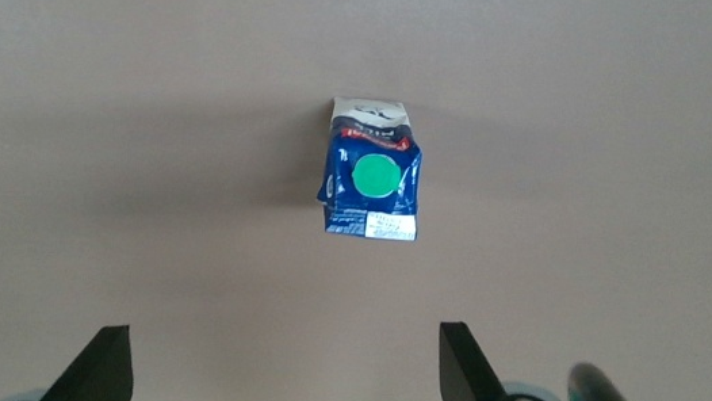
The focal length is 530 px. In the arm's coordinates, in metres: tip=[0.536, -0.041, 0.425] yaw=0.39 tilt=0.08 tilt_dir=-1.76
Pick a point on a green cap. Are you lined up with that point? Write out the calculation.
Green cap: pixel (375, 172)
Where the gripper would land: (323, 124)
Gap right in the picture ≈ 0.044 m
Gap up in the picture ≈ -0.005 m
Picture right, in the arm's axes = (cos(yaw), sin(yaw)) = (cos(0.39), sin(0.39)) = (0.925, 0.380)
Picture up, in the arm's axes = (-sin(yaw), cos(yaw)) = (-0.380, 0.925)
Move = gap right × picture right + gap up × picture up = 0.044 × (0.925, 0.380) + (-0.005) × (-0.380, 0.925) = (0.043, 0.012) m
Target = tip + move = (0.536, -0.041) + (0.043, 0.012) = (0.579, -0.029) m
Length of the move = √(0.043² + 0.012²) = 0.045 m
Lined up (within 0.02 m)? 0.045 ≥ 0.02, so no
